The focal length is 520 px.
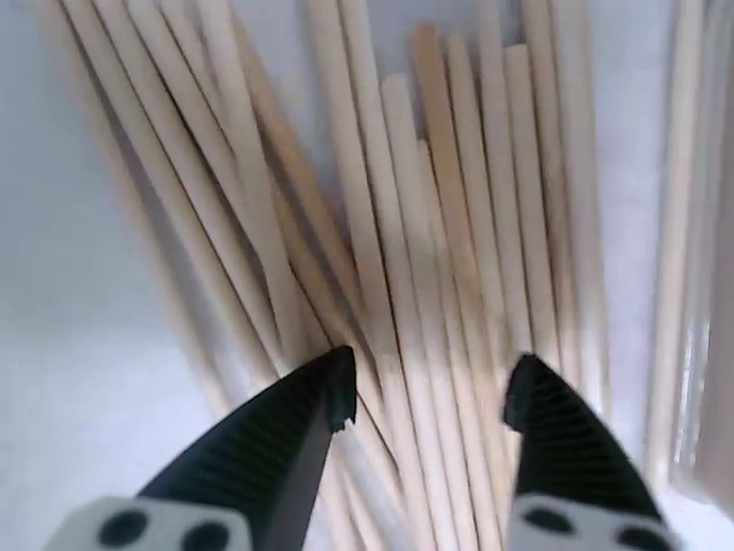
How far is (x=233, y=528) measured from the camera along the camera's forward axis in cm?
7.2

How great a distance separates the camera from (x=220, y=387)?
125 mm

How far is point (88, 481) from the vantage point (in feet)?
0.415

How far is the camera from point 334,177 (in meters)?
0.116

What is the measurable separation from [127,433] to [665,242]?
14.0cm

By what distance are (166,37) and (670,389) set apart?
0.484 ft

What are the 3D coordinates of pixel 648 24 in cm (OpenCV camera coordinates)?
(6.1, -5.7, 11.7)

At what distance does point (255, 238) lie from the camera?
4.55 inches

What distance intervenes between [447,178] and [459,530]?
95 mm

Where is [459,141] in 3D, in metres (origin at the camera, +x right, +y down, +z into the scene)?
(0.018, -0.030, 0.116)

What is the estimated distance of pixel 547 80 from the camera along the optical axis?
0.374 ft

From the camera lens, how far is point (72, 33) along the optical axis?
10.2 centimetres

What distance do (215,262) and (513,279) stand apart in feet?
0.230

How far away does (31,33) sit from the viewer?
0.101m

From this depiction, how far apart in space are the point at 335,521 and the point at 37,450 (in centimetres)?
7.5

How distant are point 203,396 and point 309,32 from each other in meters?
0.086

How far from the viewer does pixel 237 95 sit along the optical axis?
10.7 centimetres

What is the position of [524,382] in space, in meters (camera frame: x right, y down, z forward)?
(0.031, 0.023, 0.110)
